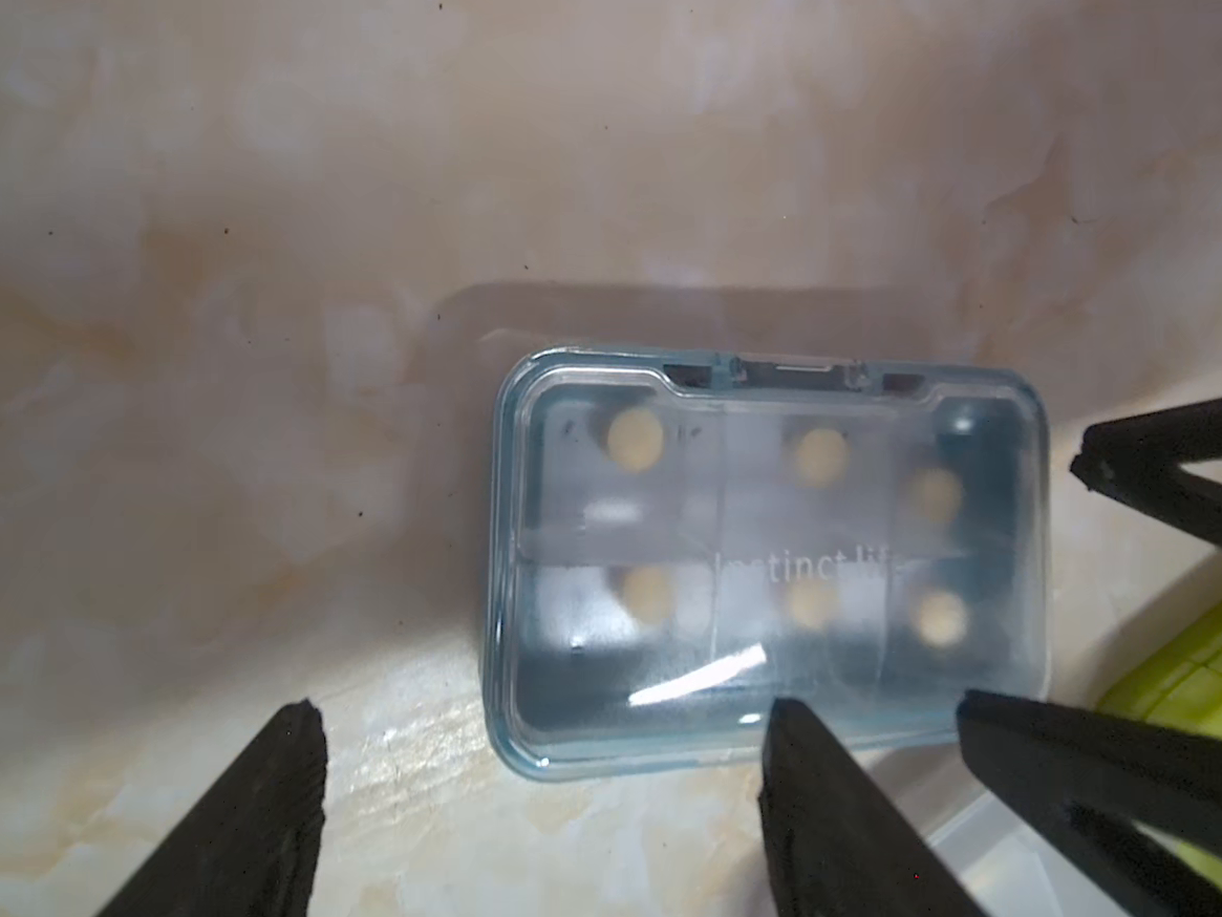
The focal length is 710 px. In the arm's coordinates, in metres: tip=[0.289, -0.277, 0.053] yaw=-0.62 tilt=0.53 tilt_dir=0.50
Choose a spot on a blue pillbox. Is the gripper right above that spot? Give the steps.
Blue pillbox: pixel (759, 576)
Where the gripper would land: (491, 674)
Offset right in the image ≈ 0.053 m
Offset up in the image ≈ 0.011 m
Image right, in the arm's axes = (cos(yaw), sin(yaw)) = (cos(-0.62), sin(-0.62)) = (0.814, -0.581)
Image up, in the arm's axes = (-sin(yaw), cos(yaw)) = (0.581, 0.814)
Move = offset right * image right + offset up * image up = 0.053 * (0.814, -0.581) + 0.011 * (0.581, 0.814) = (0.050, -0.022) m
New position = tip + move = (0.289, -0.277) + (0.050, -0.022) = (0.339, -0.299) m
Length of the move = sqrt(0.050^2 + (-0.022)^2) = 0.055 m
Lined up (within 0.02 m)? 0.055 >= 0.02, so no
